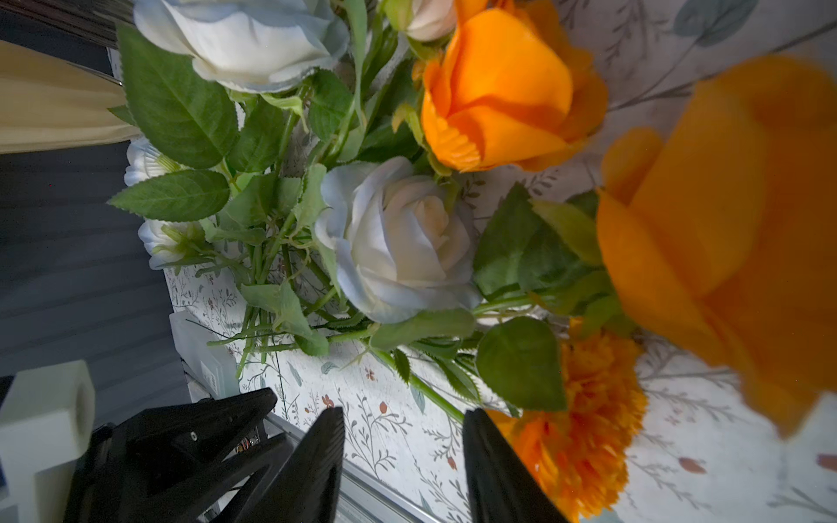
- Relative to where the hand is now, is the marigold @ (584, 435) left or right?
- The answer is right.
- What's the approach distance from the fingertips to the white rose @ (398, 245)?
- About 4.0 cm, forward only.
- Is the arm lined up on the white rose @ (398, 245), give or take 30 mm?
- no
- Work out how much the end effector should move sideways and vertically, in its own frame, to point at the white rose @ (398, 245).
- You'd move 0.4 cm to the left and 4.1 cm up.
